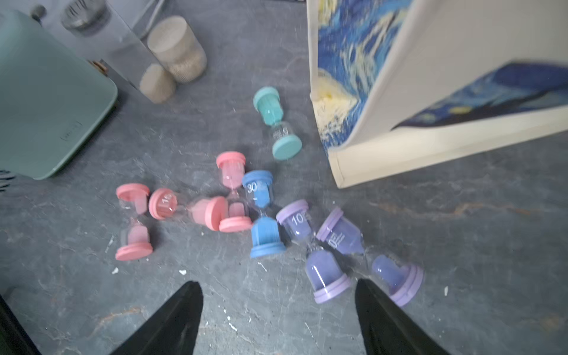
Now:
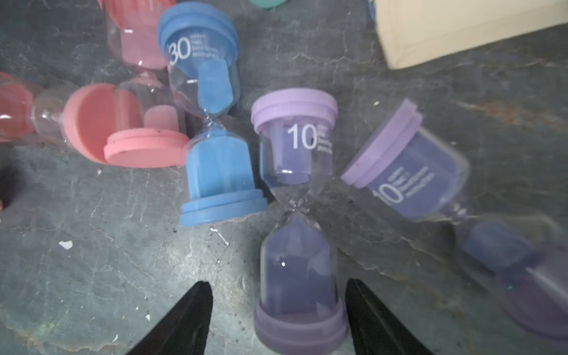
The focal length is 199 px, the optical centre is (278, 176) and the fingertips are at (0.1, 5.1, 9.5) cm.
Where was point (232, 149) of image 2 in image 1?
[271, 224]
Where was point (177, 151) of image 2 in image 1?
[249, 225]
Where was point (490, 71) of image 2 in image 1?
[381, 189]
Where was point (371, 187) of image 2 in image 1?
[326, 240]
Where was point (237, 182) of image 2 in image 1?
[273, 238]
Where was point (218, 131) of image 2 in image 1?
[265, 217]
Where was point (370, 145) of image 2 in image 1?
[323, 223]
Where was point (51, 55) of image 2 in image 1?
[181, 176]
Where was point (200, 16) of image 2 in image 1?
[260, 175]
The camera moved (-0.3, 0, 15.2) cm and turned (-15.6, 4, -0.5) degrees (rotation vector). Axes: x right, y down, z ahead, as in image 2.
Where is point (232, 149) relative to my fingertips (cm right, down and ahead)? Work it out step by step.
In image 1: (271, 224)
Lens distortion: small
Corrected for the turn = (271, 224) rotated by (15.6, -4, 0.5) degrees = (257, 169)
Parallax in x = 257 - 232 = 25 px
Pixels from centre = 257 - 278 = -21 px
Depth = (focal length * move right - pixels from centre * move ahead) / parallax = (199 * (-0.3) - (-21) * 15.2) / 25 = (-59.7 - (-319.2)) / 25 = 259.5 / 25 = 10.4 cm
Right of the camera = (x - centre x) * depth / focal length = (232 - 278) * 10.4 / 199 = -2.4 cm
Down from the camera = (y - centre y) * depth / focal length = (149 - 176) * 10.4 / 199 = -1.4 cm
Offset = (right, down, depth) - fingertips = (-2.4, -1.4, 10.4) - (0.1, 5.1, 9.5) = (-2.5, -6.5, 0.9) cm
Between the fingers? no
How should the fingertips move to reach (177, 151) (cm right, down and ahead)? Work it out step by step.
In image 1: (249, 225)
Lens distortion: small
Corrected for the turn = (249, 225) rotated by (15.6, -4, 0.5) degrees = (235, 170)
Parallax in x = 235 - 177 = 58 px
Pixels from centre = 235 - 278 = -43 px
Depth = (focal length * move right - pixels from centre * move ahead) / parallax = (199 * (-0.3) - (-43) * 15.2) / 58 = (-59.7 - (-653.6)) / 58 = 593.9 / 58 = 10.2 cm
Right of the camera = (x - centre x) * depth / focal length = (177 - 278) * 10.2 / 199 = -5.2 cm
Down from the camera = (y - centre y) * depth / focal length = (151 - 176) * 10.2 / 199 = -1.3 cm
Offset = (right, down, depth) - fingertips = (-5.2, -1.3, 10.2) - (0.1, 5.1, 9.5) = (-5.3, -6.4, 0.7) cm
Between the fingers? no
